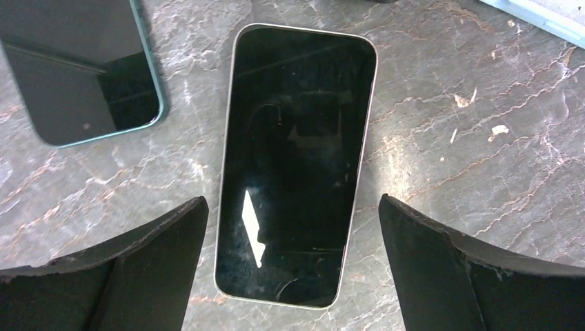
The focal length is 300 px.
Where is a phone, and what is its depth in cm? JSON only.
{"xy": [303, 70], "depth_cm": 14.8}
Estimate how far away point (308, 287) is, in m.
0.173
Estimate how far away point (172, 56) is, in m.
0.154
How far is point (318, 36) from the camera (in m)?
0.145
